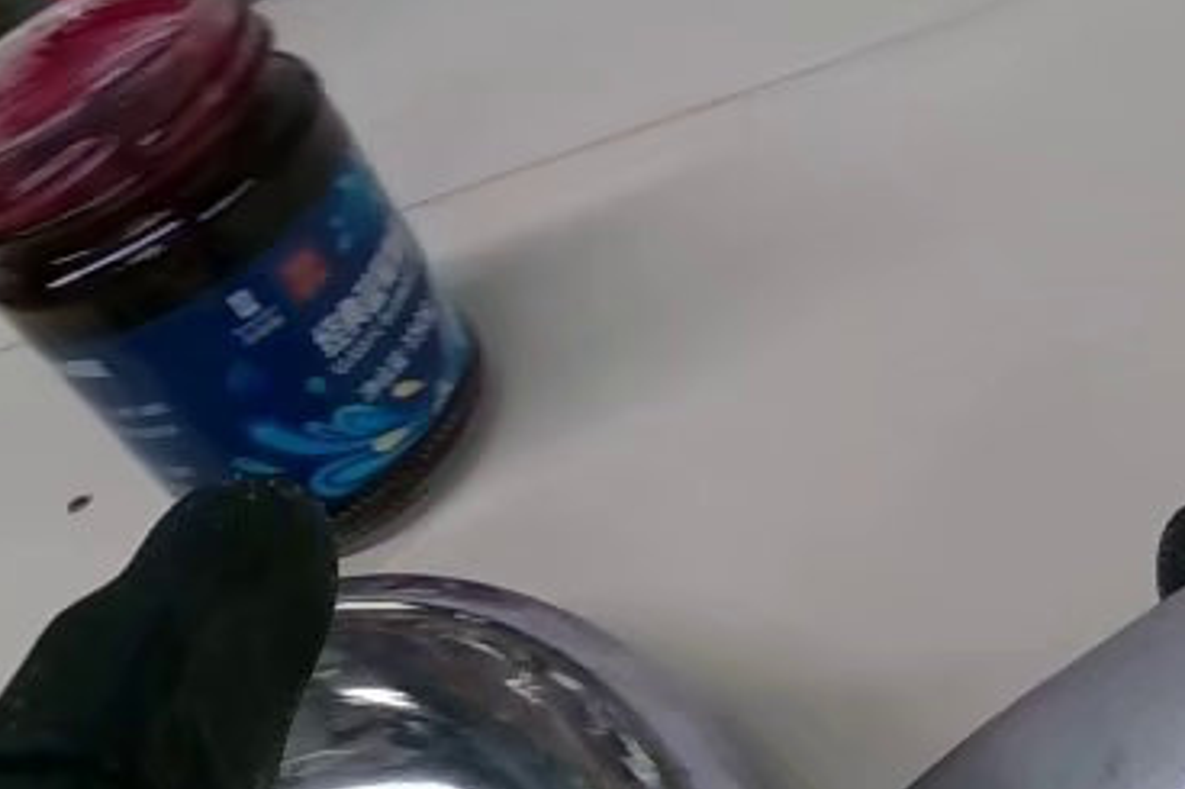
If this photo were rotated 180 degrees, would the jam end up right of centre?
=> Yes.
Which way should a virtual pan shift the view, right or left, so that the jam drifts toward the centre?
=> Left.
